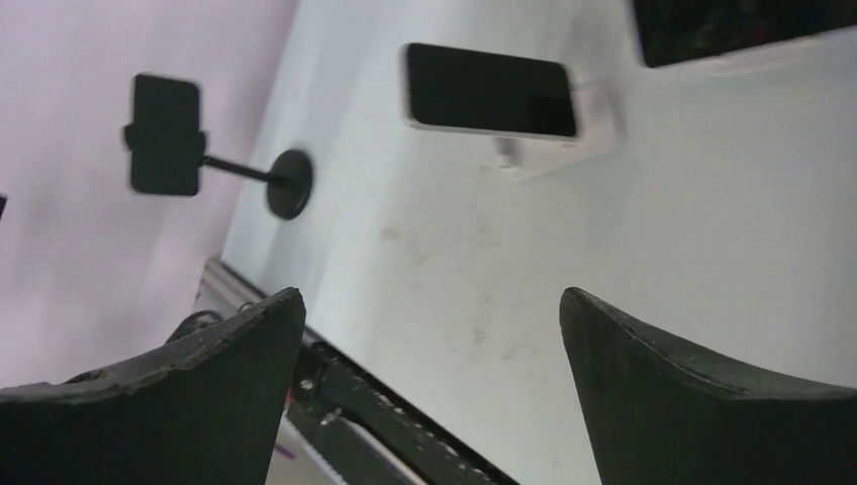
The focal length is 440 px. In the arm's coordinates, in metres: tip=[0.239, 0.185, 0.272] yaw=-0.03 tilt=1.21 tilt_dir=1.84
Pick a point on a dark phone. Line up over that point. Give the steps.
Dark phone: pixel (483, 91)
Spot straight below the gripper: (639, 320)
Gap right in the image ≈ -0.062 m
Gap up in the image ≈ 0.171 m
Image right, in the arm's axes = (cos(yaw), sin(yaw)) = (cos(-0.03), sin(-0.03)) = (1.000, -0.030)
Image up, in the arm's axes = (-sin(yaw), cos(yaw)) = (0.030, 1.000)
Move = gap right × image right + gap up × image up = -0.062 × (1.000, -0.030) + 0.171 × (0.030, 1.000) = (-0.057, 0.173) m
New position = tip + move = (0.239, 0.185) + (-0.057, 0.173) = (0.182, 0.358) m
Distance to move = √((-0.057)² + 0.173²) = 0.182 m
Lined up to begin with (within 0.02 m)? 0.182 ≥ 0.02, so no
